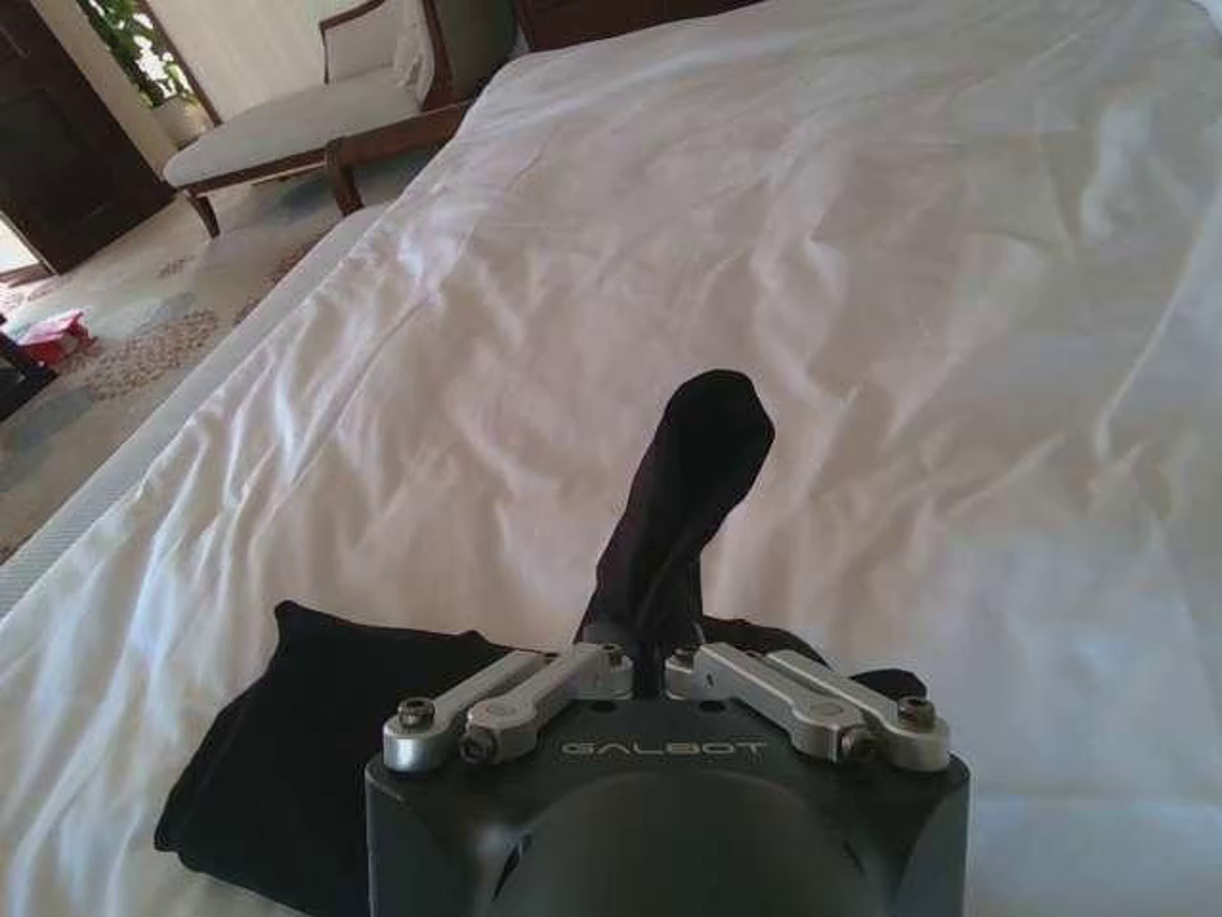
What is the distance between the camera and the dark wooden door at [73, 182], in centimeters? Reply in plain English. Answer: Roughly 425.6cm from the viewpoint.
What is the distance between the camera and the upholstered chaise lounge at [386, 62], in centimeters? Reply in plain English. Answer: It's 342.5cm away.
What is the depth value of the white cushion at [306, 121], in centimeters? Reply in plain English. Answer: That's 327.5cm.
